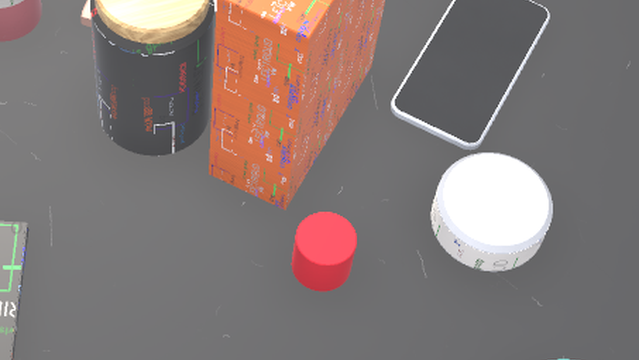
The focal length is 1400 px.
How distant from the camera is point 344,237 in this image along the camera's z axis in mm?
969

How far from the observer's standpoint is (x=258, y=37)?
87.2 centimetres

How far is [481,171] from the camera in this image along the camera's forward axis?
1015 millimetres

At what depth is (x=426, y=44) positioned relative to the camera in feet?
3.63

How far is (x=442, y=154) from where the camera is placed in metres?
1.06

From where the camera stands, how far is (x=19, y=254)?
972 millimetres

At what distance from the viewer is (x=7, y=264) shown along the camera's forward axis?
3.173 feet

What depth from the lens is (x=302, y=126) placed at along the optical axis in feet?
3.11

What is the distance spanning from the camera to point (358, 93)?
1.08 m
